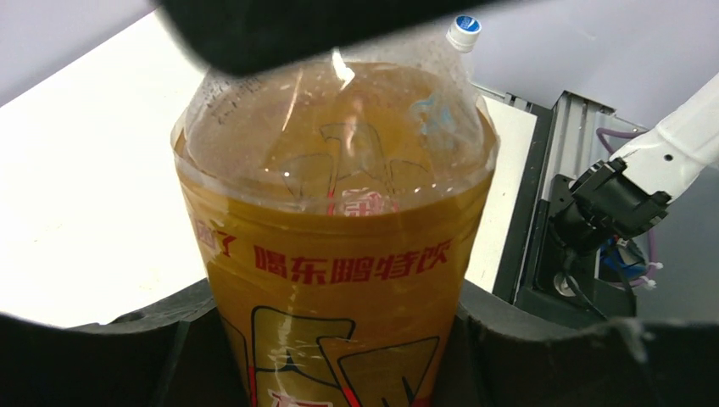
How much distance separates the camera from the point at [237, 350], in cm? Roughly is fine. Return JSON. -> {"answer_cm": 8}
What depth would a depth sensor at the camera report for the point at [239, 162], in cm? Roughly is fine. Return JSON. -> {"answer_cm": 6}
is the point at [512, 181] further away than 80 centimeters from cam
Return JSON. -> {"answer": false}
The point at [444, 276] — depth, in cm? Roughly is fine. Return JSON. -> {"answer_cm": 7}
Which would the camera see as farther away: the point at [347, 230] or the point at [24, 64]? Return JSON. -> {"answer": "point at [24, 64]"}
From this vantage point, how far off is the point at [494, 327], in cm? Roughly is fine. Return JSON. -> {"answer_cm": 7}
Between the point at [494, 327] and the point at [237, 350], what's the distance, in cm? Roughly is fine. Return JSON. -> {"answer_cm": 6}
